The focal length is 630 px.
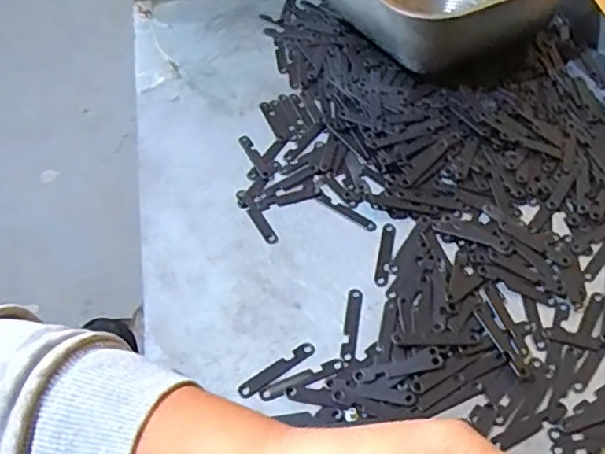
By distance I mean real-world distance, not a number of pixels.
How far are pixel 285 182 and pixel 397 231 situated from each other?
91 mm

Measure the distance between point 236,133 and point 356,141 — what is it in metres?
0.095

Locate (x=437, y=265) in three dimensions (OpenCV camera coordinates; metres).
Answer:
(0.088, 0.025, 0.407)

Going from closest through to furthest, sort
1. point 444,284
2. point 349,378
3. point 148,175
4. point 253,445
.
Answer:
point 253,445, point 349,378, point 444,284, point 148,175

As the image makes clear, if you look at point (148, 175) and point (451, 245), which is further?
point (148, 175)

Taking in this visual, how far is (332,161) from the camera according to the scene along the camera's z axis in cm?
47.1

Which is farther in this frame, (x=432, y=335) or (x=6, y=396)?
(x=432, y=335)

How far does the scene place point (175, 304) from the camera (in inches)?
15.53

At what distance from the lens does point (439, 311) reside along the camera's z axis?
0.383 metres

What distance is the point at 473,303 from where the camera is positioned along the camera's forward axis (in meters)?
0.386

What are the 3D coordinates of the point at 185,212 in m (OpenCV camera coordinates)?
(-0.083, -0.010, 0.444)

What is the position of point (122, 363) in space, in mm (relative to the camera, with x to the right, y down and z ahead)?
(-88, 67, 302)

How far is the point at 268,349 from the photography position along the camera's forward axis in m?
0.372

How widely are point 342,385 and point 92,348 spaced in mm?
139

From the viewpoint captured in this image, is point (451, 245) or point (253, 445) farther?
point (451, 245)

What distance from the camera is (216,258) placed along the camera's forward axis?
421mm

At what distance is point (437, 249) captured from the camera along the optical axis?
1.369ft

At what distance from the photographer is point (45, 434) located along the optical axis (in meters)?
0.278

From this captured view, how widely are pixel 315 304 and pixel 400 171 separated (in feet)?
0.422

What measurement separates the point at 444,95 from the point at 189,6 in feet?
0.874

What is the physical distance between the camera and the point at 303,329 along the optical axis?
1.251ft

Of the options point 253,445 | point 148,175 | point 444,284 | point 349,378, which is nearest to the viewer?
point 253,445

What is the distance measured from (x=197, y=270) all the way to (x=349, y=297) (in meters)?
0.102
